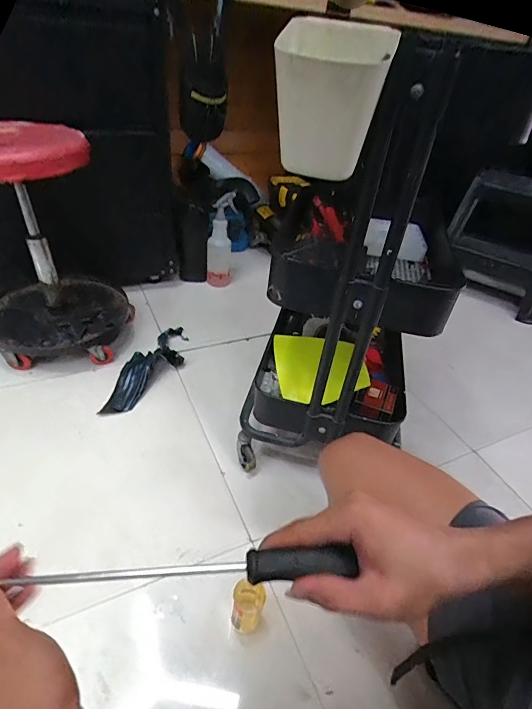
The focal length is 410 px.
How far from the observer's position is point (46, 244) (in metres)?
1.033

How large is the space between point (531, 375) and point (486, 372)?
14.8 cm

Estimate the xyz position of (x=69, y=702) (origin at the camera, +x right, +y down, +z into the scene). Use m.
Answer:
(-0.121, 0.215, 0.249)

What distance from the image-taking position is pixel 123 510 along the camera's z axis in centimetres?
79.1

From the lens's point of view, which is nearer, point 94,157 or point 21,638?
point 21,638

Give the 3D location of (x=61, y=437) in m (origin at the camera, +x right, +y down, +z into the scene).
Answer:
(-0.467, 0.190, 0.926)

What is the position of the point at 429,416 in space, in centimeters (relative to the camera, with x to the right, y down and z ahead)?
(46.2, 17.6, 114.7)

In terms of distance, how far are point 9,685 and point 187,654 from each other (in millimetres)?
476

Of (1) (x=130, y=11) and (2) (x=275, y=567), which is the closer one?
(2) (x=275, y=567)

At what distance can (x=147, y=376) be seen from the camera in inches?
42.92

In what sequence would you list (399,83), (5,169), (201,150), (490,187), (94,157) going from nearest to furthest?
(399,83) → (5,169) → (94,157) → (490,187) → (201,150)

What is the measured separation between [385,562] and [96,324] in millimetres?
1068

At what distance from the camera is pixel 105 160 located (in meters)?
1.244

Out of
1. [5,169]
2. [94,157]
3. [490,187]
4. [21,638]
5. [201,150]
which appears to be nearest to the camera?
[21,638]

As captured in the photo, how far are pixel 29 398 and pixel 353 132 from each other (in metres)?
0.950

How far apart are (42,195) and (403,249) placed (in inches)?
46.01

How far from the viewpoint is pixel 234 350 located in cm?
122.7

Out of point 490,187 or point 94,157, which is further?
point 490,187

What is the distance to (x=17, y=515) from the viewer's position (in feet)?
2.548

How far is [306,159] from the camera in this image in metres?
0.466

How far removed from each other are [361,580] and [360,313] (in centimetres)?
44.2

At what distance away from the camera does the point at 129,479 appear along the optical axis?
852mm

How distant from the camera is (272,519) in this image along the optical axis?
0.833 m
